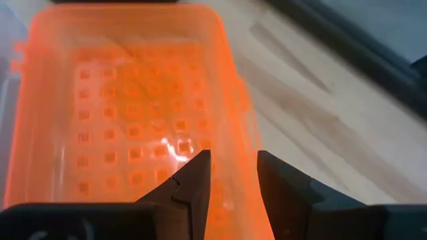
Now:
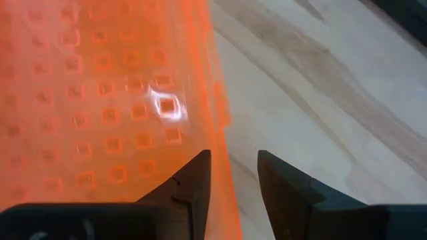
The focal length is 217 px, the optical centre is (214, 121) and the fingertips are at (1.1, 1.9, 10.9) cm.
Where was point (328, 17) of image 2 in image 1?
[335, 91]
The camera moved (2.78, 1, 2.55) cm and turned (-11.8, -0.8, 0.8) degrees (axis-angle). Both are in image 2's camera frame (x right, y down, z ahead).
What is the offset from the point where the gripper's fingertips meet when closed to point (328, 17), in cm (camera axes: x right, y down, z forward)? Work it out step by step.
Match in image 1: (335, 91)
Lens distortion: small
Without the rotation = (335, 91) rotated by (11.8, 0.8, -0.8) degrees = (345, 41)
Disparity in y = 41 − 17 = 24 px
Pixels from centre = 41 − 121 = -80 px
Depth = (focal length × move down − pixels from centre × move ahead) ÷ disparity = (217 × 1 − (-80) × 2.55) ÷ 24 = (217 − (-204)) ÷ 24 = 421 ÷ 24 = 17.5 cm
Right of the camera ≈ 9.3 cm
Down from the camera ≈ -8.5 cm
Offset = (right, down, depth) − fingertips = (9.3, -8.5, 17.5) − (1.1, 1.9, 10.9) = (8.2, -10.4, 6.6) cm
Between the fingers? no
